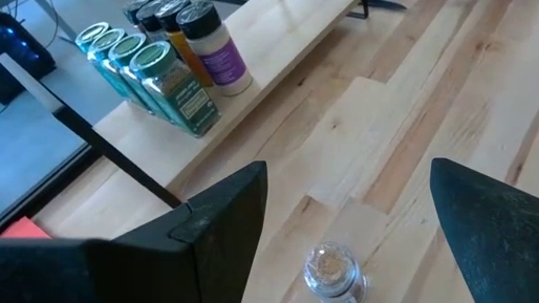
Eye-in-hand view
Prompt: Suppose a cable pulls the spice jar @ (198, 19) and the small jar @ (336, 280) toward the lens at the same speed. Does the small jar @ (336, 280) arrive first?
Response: yes

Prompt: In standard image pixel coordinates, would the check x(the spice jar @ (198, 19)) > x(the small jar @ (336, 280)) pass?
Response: no

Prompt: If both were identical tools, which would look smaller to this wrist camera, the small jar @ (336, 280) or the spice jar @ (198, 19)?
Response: the spice jar

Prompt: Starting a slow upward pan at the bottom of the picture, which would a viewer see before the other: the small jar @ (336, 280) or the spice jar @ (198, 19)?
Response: the small jar

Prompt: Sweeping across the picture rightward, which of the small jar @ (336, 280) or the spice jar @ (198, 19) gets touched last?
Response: the small jar

